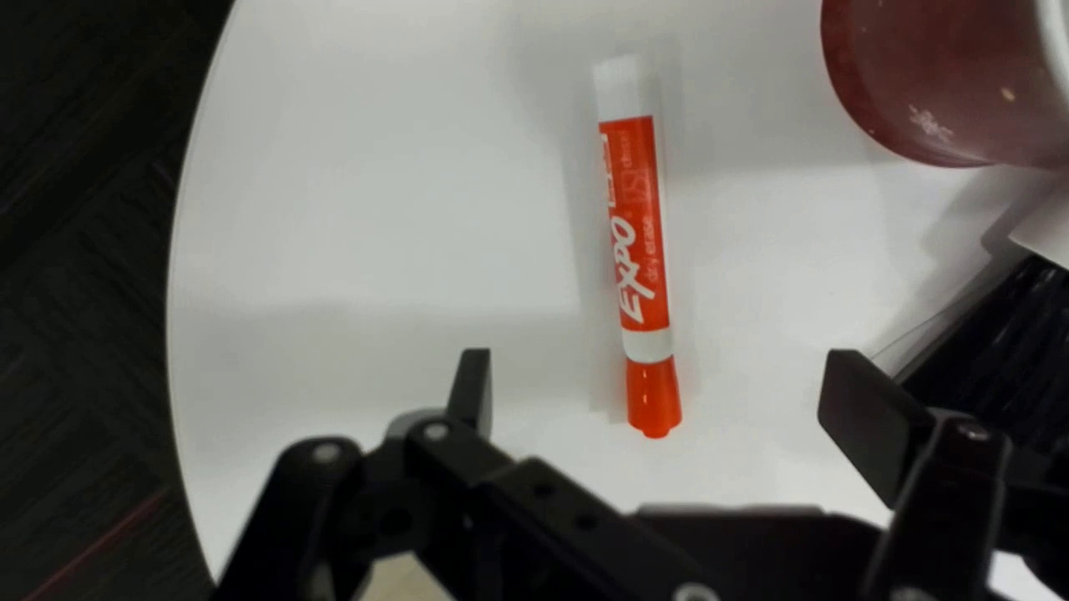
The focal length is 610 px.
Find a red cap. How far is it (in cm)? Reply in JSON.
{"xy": [654, 396], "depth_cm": 20.9}
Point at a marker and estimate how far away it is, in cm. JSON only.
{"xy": [637, 242], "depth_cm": 19.3}
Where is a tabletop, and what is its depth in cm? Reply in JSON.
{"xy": [377, 209], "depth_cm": 19.9}
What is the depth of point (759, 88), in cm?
19.1
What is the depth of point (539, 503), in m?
0.088
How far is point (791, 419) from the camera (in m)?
0.221
